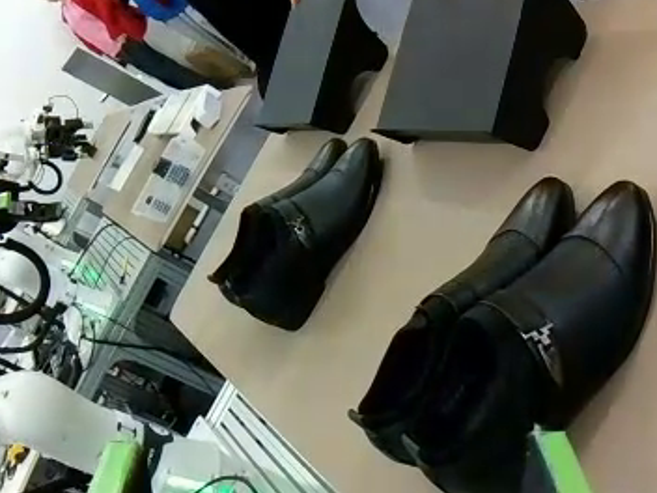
The spot at (56, 71) appears at a camera distance of 438 cm.
The spot at (620, 396) sits 44 cm from the camera.
The spot at (447, 310) appears at a camera distance of 50 cm.
Seen from the camera, the spot at (573, 348) lies at a depth of 44 cm.
The actual distance between the spot at (510, 195) and the spot at (620, 396) is close to 26 cm.
